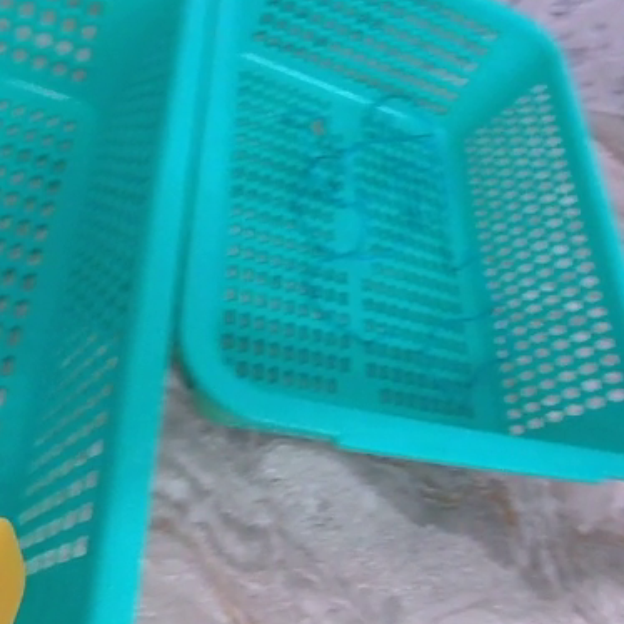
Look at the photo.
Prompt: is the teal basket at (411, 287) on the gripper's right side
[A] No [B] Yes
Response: B

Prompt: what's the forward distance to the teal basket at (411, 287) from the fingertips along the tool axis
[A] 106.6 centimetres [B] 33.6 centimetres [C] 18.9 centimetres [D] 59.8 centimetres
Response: B

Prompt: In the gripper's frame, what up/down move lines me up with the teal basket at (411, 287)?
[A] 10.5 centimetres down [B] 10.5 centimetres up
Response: A

